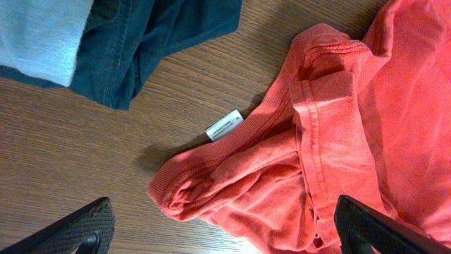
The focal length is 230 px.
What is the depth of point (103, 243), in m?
0.087
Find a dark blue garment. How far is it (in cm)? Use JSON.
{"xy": [138, 30], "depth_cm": 13.8}
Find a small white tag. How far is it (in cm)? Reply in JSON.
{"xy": [218, 130], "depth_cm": 20.0}
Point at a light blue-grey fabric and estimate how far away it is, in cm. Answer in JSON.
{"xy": [41, 23], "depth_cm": 9.8}
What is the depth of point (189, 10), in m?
0.150
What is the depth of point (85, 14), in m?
0.103
